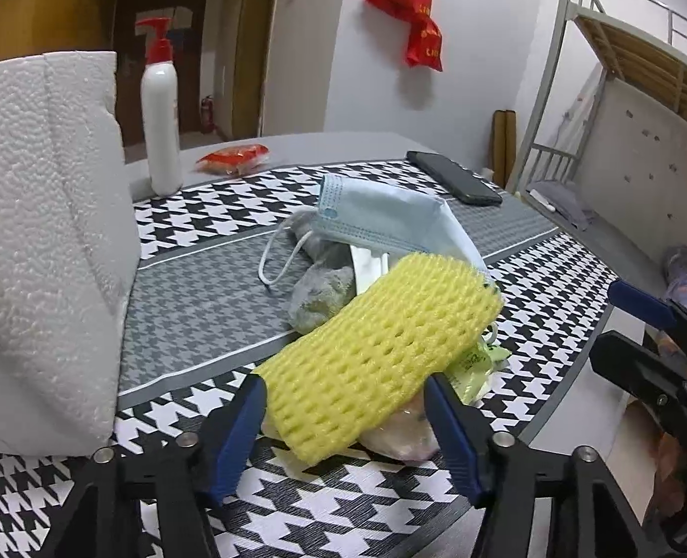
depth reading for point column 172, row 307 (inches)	6.9
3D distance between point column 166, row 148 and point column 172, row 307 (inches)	7.3
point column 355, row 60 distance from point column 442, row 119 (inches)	28.6
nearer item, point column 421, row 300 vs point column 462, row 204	point column 421, row 300
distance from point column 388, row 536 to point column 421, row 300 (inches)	4.2
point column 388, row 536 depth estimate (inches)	3.8
